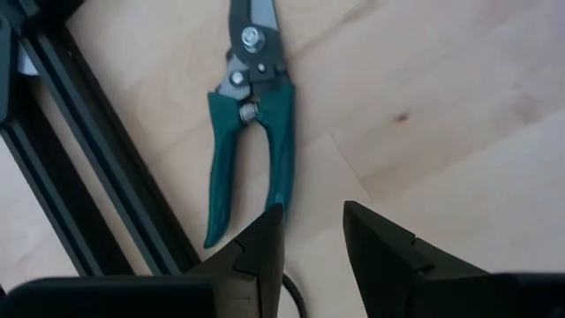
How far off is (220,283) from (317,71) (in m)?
0.137

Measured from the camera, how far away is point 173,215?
0.601ft

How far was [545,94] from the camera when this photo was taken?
12.9cm

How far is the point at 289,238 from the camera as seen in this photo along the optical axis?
6.58 inches

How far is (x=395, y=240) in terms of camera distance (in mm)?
72

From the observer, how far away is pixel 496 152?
13.7cm

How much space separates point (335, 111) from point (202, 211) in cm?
10.1

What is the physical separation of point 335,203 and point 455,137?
0.069 meters

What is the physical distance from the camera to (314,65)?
15.4 centimetres

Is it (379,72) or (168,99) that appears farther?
(168,99)

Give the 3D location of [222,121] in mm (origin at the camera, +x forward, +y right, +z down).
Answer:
(160, -35, -23)

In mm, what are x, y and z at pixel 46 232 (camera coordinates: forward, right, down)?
(197, -166, 49)

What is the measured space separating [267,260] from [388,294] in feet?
0.103

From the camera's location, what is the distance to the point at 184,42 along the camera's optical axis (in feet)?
0.566

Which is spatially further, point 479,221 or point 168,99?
point 168,99

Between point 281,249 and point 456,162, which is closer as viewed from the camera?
point 281,249

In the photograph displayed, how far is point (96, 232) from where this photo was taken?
191mm

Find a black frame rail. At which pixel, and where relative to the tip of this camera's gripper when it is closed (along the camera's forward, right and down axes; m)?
(111, 166), offset (0.065, -0.116, -0.016)
